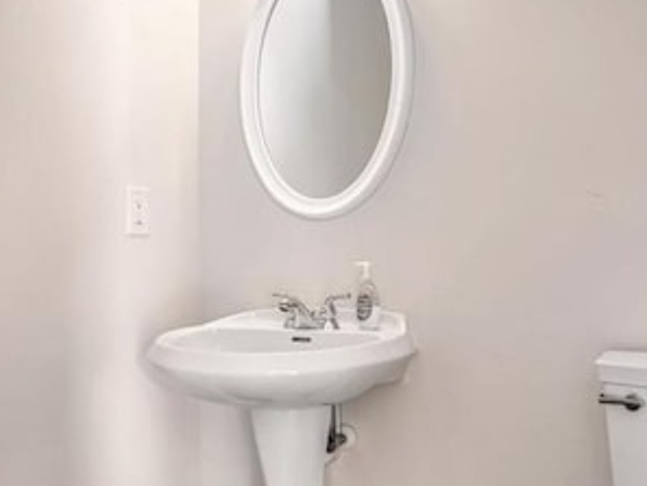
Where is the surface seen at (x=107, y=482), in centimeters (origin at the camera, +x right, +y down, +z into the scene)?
(-52, 58, 177)

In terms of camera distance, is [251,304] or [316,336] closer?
[316,336]

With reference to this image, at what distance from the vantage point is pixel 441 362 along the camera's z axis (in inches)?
68.5

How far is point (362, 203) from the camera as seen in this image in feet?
6.05

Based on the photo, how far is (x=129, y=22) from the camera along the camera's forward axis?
1.85m

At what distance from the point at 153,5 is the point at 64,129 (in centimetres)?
46

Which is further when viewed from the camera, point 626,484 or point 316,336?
point 316,336

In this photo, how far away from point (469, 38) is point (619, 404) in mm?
918

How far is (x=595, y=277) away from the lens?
1566 millimetres

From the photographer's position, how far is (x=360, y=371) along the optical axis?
1.47 metres

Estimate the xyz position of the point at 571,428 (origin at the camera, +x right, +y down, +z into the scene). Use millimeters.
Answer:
(568, 422, 1585)

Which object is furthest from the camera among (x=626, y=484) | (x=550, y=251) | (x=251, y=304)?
(x=251, y=304)

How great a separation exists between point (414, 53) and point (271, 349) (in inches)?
32.3

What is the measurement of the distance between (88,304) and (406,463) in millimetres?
867

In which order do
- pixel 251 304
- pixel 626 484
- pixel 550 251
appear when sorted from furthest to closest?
pixel 251 304 > pixel 550 251 > pixel 626 484

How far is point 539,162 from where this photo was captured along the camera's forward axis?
163 centimetres

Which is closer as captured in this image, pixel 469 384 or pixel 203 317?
pixel 469 384

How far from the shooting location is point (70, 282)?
169 cm

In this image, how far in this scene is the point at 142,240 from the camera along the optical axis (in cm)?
189

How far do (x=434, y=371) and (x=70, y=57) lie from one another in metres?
1.13

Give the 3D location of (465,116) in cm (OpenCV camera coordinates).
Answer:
(35, -31, 172)

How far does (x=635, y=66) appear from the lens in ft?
5.06

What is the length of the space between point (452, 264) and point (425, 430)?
419 millimetres
